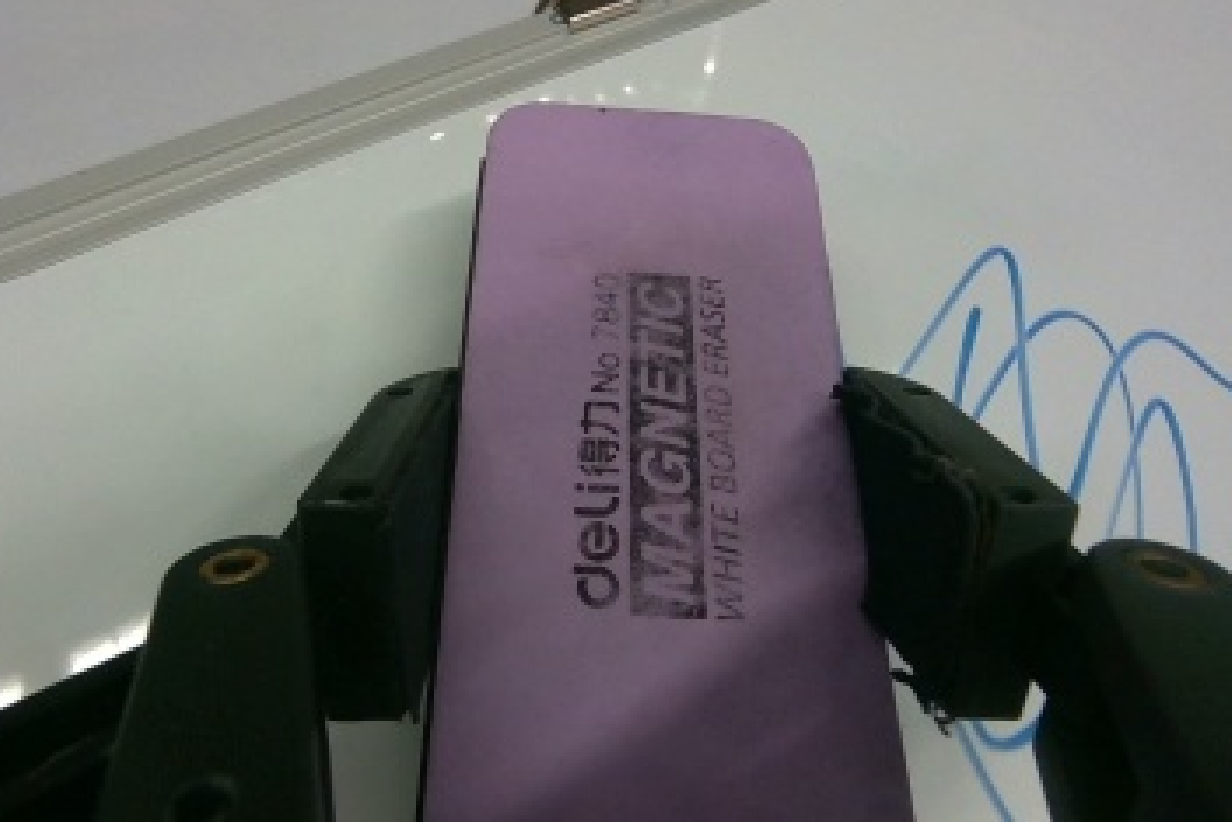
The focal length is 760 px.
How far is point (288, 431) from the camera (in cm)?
12.3
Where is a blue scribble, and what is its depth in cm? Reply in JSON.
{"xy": [1153, 411], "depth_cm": 13.3}
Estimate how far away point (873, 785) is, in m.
0.074
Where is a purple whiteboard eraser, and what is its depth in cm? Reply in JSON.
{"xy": [663, 690], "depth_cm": 7.6}
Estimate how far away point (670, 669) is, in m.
0.076
